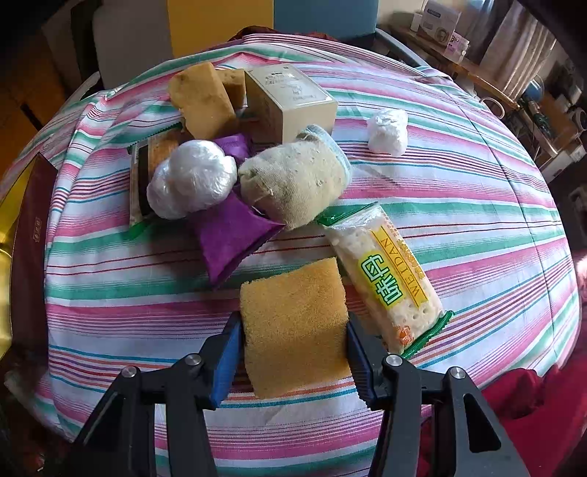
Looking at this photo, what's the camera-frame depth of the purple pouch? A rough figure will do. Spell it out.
twelve centimetres
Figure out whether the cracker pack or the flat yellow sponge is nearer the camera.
the flat yellow sponge
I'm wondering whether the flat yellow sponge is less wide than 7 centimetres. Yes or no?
yes
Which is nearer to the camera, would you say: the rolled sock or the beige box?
the rolled sock
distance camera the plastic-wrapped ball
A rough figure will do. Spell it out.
eleven centimetres
